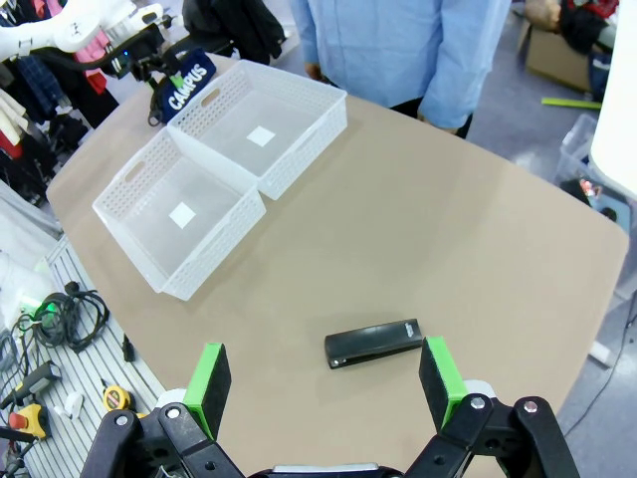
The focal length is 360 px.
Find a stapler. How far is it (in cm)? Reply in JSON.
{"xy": [373, 342], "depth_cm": 40.3}
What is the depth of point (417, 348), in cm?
41.8
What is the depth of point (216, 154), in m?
0.555
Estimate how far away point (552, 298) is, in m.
0.404
